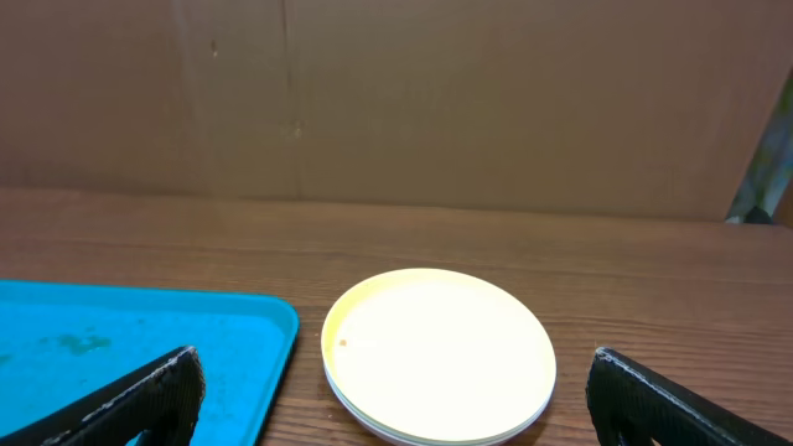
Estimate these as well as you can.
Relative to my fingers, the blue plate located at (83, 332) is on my left.
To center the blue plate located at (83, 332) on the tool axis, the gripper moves 27.9 centimetres left and 16.8 centimetres down.
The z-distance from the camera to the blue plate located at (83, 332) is 35.7 centimetres.
